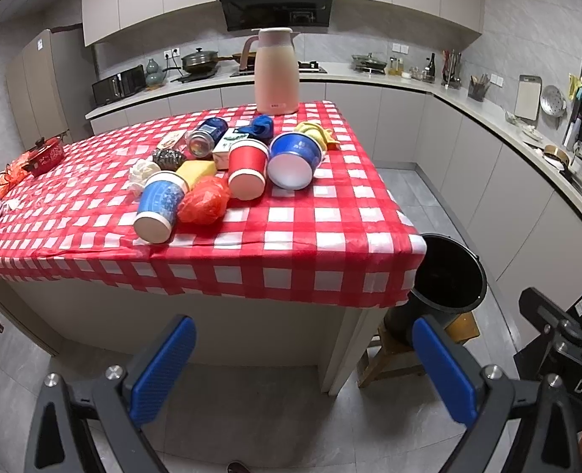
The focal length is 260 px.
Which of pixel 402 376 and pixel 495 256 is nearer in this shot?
pixel 402 376

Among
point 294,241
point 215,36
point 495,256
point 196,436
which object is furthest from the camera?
point 215,36

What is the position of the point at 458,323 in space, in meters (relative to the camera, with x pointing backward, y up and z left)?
(-0.660, -0.276, -0.530)

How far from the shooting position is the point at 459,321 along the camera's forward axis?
664 millimetres

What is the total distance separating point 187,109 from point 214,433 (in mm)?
2076

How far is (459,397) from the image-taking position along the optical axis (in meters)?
0.060

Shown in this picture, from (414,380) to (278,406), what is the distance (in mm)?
595

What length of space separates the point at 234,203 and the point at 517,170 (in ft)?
4.537

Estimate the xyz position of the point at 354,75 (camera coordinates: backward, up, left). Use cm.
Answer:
(-166.7, 123.7, -47.2)

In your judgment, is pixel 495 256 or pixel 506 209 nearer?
pixel 506 209

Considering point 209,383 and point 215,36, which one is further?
point 215,36

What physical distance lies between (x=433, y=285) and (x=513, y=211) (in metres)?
0.858

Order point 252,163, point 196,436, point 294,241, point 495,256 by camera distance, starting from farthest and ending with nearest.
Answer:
point 495,256 > point 196,436 > point 252,163 > point 294,241

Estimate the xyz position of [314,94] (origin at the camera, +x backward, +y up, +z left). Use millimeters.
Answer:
(-1718, 1060, -167)

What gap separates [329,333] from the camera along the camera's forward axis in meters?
0.659

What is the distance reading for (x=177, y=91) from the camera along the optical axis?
1.625 m

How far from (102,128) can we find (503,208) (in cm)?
306.2

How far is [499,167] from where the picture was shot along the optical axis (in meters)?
1.052

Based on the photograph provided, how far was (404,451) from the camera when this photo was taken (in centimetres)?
67.9

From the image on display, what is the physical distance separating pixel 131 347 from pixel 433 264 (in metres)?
1.253

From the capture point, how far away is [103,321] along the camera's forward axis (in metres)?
0.796

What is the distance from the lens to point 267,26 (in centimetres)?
170.1

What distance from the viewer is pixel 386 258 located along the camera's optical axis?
304mm
